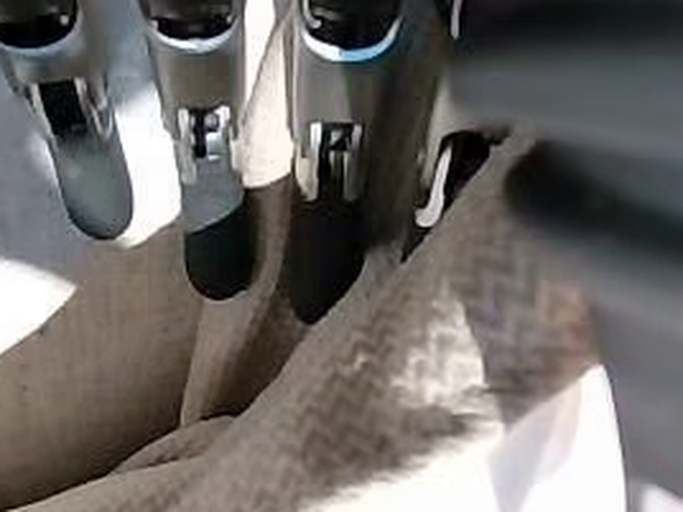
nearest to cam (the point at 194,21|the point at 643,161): the point at 643,161
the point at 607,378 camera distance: 8.4 centimetres
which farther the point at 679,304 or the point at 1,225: the point at 1,225
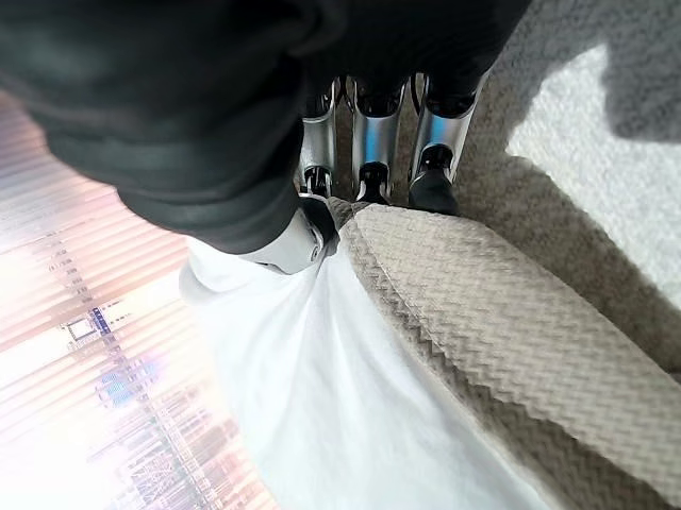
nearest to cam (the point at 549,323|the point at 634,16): the point at 549,323
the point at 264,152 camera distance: 6.1 centimetres
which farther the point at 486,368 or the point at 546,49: the point at 546,49
